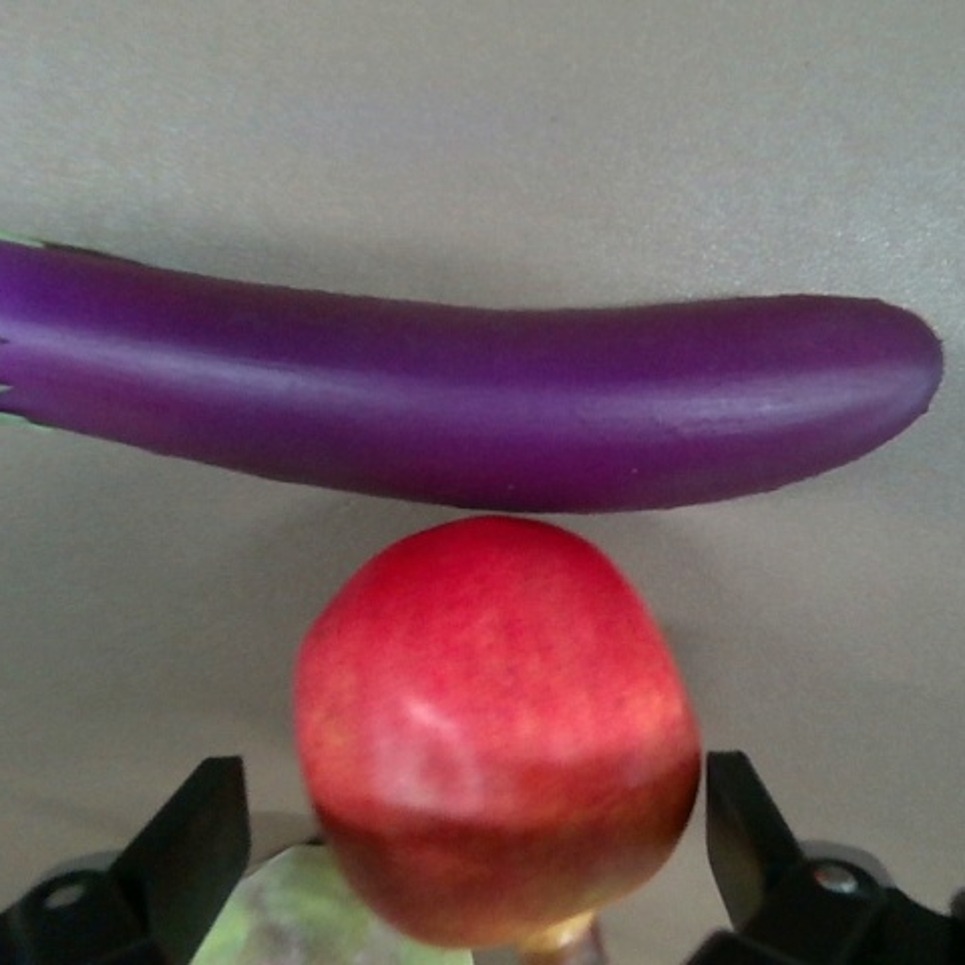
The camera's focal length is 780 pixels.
Judging by the image, how wide do you think the pomegranate is (cm)? My estimate is 6.8 cm.
So how far away from us is the pomegranate in this picture (cm)? Around 12.4 cm.
